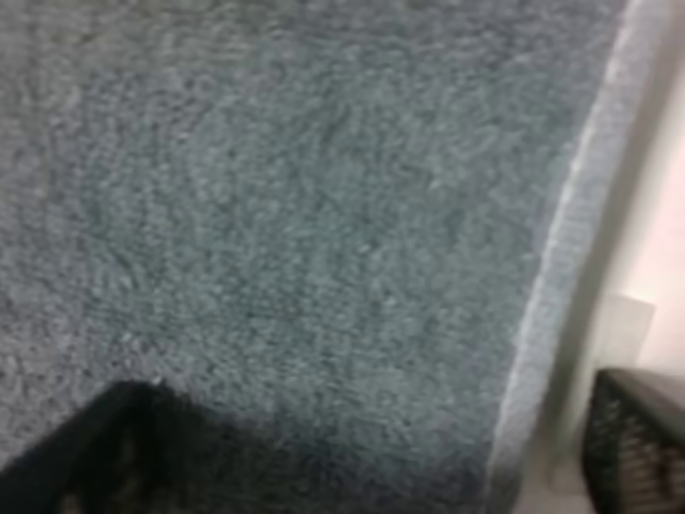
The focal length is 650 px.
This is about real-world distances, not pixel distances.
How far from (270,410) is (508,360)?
4.1 cm

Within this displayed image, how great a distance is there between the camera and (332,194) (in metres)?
0.099

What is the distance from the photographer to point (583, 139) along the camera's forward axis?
0.309 feet

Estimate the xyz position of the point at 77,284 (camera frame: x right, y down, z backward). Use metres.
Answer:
(-0.044, 0.004, -0.107)

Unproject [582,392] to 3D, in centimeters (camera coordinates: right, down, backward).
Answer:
(4.1, 2.3, -11.3)

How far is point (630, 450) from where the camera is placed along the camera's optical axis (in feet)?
0.324

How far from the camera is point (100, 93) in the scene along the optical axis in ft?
0.320

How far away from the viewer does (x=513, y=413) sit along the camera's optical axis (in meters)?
0.107

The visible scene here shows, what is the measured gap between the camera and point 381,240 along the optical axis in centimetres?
10.0

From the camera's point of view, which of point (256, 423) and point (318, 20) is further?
point (256, 423)

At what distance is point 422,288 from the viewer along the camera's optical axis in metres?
0.102

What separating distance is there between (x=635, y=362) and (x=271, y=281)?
0.062 metres

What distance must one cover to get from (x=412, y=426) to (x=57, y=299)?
6.3 cm

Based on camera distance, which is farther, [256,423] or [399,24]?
[256,423]

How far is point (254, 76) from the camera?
9.5 cm

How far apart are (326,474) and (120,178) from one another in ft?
0.199

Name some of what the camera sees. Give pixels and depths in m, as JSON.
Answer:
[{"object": "grey terry", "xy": [289, 213], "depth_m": 0.100}]
